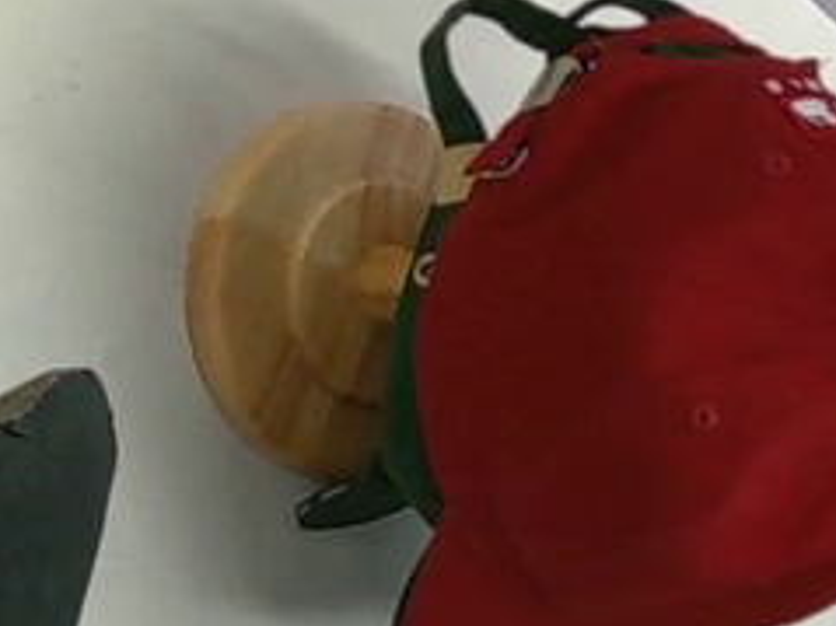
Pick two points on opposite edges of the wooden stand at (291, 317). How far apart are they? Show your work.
Actual size: about 14.3 cm
Opposite edges: (250, 444), (361, 102)
Size in pixels = sqrt((361 - 250)^2 + (444 - 102)^2) = 360 px
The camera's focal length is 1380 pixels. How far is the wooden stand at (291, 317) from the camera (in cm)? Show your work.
Depth = focal length * actual size / size in pixels = 1380 * 14.3 / 360 = 54.8 cm
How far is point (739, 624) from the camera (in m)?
0.405
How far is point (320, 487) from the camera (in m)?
0.569
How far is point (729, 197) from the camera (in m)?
0.383
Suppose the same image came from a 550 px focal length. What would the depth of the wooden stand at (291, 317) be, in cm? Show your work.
Depth = focal length * actual size / size in pixels = 550 * 14.3 / 360 = 21.8 cm
